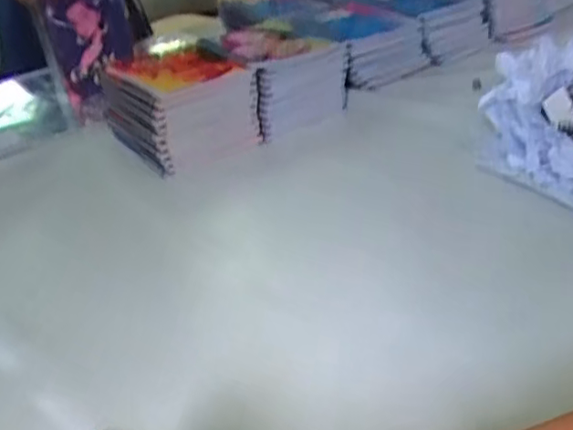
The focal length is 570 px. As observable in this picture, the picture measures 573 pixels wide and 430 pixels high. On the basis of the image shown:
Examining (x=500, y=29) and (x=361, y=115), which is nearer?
(x=361, y=115)

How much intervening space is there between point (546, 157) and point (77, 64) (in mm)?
839

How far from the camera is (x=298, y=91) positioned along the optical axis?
86.1 centimetres

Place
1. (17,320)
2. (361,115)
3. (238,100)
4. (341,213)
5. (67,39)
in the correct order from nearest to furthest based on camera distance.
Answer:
(17,320)
(341,213)
(238,100)
(361,115)
(67,39)

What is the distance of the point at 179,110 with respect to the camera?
2.492ft

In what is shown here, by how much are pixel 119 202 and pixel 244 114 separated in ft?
0.724

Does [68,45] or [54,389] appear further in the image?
[68,45]

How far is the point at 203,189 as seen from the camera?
2.569ft

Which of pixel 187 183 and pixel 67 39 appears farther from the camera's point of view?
pixel 67 39

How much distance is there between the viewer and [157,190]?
2.552ft

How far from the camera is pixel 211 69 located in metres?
0.813

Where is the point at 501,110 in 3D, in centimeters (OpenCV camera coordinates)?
(27.4, -13.3, 72.9)

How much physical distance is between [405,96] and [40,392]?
0.684 m

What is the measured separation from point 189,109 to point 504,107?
40.6cm

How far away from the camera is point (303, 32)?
1175mm

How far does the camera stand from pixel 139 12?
1485mm

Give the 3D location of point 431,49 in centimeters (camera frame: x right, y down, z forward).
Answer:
(25.5, -29.2, 101.1)

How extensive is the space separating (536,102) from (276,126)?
0.355 meters

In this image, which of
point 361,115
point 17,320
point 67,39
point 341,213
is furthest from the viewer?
point 67,39

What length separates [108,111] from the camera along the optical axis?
0.877 metres

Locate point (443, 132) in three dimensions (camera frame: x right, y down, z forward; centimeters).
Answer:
(22.4, -11.8, 81.5)

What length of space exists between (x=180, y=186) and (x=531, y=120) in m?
0.450

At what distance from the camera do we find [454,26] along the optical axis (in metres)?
1.028
